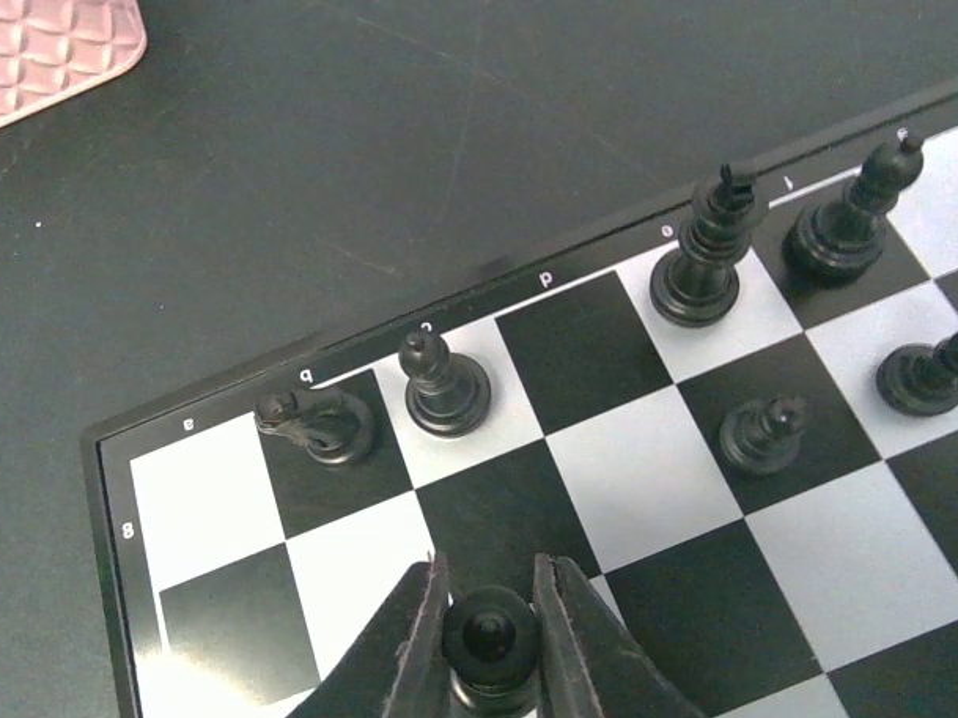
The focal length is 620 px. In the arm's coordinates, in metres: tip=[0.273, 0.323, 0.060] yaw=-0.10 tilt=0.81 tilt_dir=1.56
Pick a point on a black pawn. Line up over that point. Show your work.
Black pawn: at (494, 638)
Where the gripper would land: (491, 594)
Gap right in the image ≈ 0.002 m
Gap up in the image ≈ -0.006 m
Image right, in the arm's axes = (cos(yaw), sin(yaw)) = (cos(-0.10), sin(-0.10)) = (0.995, -0.100)
Image up, in the arm's axes = (-sin(yaw), cos(yaw)) = (0.100, 0.995)
Move = gap right * image right + gap up * image up = 0.002 * (0.995, -0.100) + (-0.006) * (0.100, 0.995) = (0.001, -0.006) m
Target = tip + move = (0.273, 0.323) + (0.001, -0.006) = (0.274, 0.317) m
Length of the move = sqrt(0.001^2 + (-0.006)^2) = 0.006 m
Already lined up (within 0.02 m)? 0.006 < 0.02, so yes
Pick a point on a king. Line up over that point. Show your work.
King: at (703, 260)
Where the gripper would land: (491, 594)
Gap right in the image ≈ 0.041 m
Gap up in the image ≈ 0.060 m
Image right, in the arm's axes = (cos(yaw), sin(yaw)) = (cos(-0.10), sin(-0.10)) = (0.995, -0.100)
Image up, in the arm's axes = (-sin(yaw), cos(yaw)) = (0.100, 0.995)
Move = gap right * image right + gap up * image up = 0.041 * (0.995, -0.100) + 0.060 * (0.100, 0.995) = (0.047, 0.056) m
Target = tip + move = (0.273, 0.323) + (0.047, 0.056) = (0.320, 0.379) m
Length of the move = sqrt(0.047^2 + 0.056^2) = 0.073 m
Already lined up (within 0.02 m)? 0.073 >= 0.02, so no
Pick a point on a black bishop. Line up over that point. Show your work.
Black bishop: at (445, 386)
Where the gripper would land: (491, 594)
Gap right in the image ≈ -0.010 m
Gap up in the image ≈ 0.039 m
Image right, in the arm's axes = (cos(yaw), sin(yaw)) = (cos(-0.10), sin(-0.10)) = (0.995, -0.100)
Image up, in the arm's axes = (-sin(yaw), cos(yaw)) = (0.100, 0.995)
Move = gap right * image right + gap up * image up = -0.010 * (0.995, -0.100) + 0.039 * (0.100, 0.995) = (-0.006, 0.040) m
Target = tip + move = (0.273, 0.323) + (-0.006, 0.040) = (0.267, 0.363) m
Length of the move = sqrt((-0.006)^2 + 0.040^2) = 0.040 m
Already lined up (within 0.02 m)? 0.040 >= 0.02, so no
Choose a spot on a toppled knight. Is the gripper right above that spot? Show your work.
Toppled knight: at (315, 422)
Where the gripper would land: (491, 594)
Gap right in the image ≈ -0.037 m
Gap up in the image ≈ 0.034 m
Image right, in the arm's axes = (cos(yaw), sin(yaw)) = (cos(-0.10), sin(-0.10)) = (0.995, -0.100)
Image up, in the arm's axes = (-sin(yaw), cos(yaw)) = (0.100, 0.995)
Move = gap right * image right + gap up * image up = -0.037 * (0.995, -0.100) + 0.034 * (0.100, 0.995) = (-0.033, 0.038) m
Target = tip + move = (0.273, 0.323) + (-0.033, 0.038) = (0.240, 0.361) m
Length of the move = sqrt((-0.033)^2 + 0.038^2) = 0.050 m
Lined up (within 0.02 m)? 0.050 >= 0.02, so no
